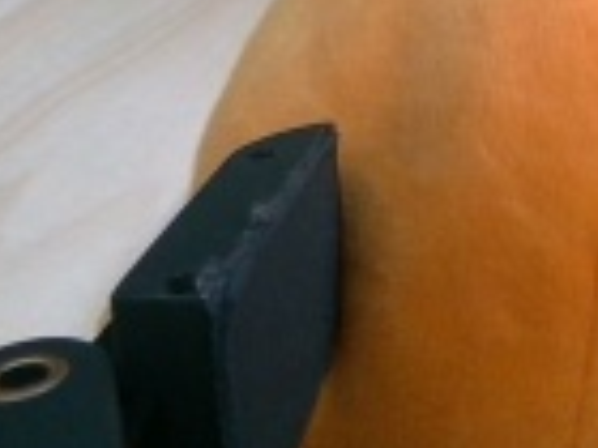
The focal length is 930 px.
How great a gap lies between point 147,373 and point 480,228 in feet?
0.109

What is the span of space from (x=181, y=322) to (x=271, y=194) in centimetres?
1.7

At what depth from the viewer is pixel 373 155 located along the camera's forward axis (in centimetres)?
9.5

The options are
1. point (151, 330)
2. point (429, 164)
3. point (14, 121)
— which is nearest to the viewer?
point (151, 330)

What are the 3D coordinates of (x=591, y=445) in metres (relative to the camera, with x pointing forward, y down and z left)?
(0.084, 0.021, -0.027)

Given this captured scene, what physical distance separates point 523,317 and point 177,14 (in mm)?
153

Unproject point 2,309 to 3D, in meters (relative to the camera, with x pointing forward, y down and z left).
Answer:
(0.181, 0.014, 0.049)

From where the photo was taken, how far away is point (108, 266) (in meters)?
0.184

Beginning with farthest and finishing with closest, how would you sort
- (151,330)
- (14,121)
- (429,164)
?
(14,121) → (429,164) → (151,330)

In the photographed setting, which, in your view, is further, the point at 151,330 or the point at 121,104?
the point at 121,104

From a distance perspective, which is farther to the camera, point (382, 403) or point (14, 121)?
point (14, 121)

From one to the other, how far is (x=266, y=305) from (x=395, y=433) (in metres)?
0.025

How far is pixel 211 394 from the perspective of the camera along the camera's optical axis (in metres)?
0.070

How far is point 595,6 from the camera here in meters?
0.082

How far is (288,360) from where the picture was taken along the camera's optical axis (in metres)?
0.083

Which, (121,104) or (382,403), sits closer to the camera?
(382,403)

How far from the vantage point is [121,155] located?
0.198 metres

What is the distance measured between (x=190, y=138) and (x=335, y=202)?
0.357 feet

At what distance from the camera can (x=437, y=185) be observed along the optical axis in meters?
0.090

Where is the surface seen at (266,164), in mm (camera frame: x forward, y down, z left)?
(89, -6, 3)

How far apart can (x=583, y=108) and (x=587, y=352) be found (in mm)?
22

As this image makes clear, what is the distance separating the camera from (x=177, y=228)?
0.079 m

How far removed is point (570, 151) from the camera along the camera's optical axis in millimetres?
83
